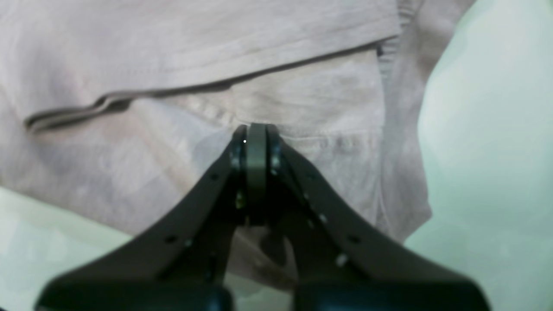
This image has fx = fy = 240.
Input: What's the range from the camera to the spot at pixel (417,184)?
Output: ~12.6cm
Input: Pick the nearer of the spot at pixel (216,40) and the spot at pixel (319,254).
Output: the spot at pixel (319,254)
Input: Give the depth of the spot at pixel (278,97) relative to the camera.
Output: ~12.0cm
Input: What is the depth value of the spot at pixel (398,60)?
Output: ~12.1cm
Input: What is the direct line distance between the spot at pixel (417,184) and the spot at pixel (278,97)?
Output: ~8.7cm
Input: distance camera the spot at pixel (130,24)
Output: ~11.4cm
